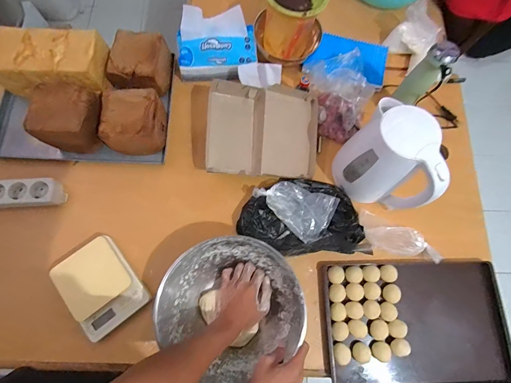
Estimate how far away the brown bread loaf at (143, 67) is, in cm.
68.2
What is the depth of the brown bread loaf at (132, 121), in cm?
65.4
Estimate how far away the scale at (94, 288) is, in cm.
60.0
